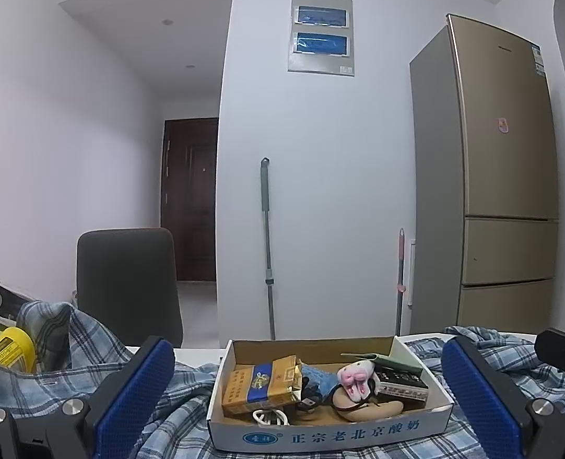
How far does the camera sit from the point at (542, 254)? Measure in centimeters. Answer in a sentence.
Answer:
The estimated depth of the point at (542, 254) from the camera is 100.1 cm.
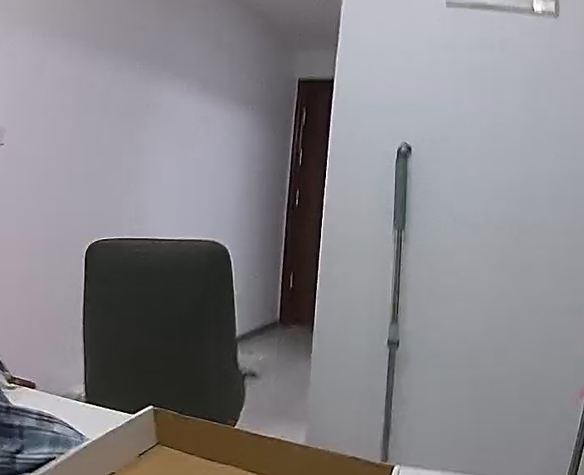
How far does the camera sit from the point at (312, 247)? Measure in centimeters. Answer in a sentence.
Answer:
The estimated depth of the point at (312, 247) from the camera is 439.9 cm.
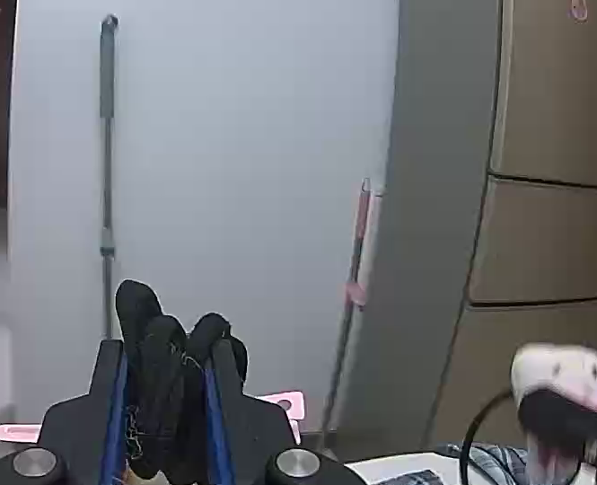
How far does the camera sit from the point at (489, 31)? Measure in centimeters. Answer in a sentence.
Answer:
The estimated depth of the point at (489, 31) from the camera is 99.0 cm.
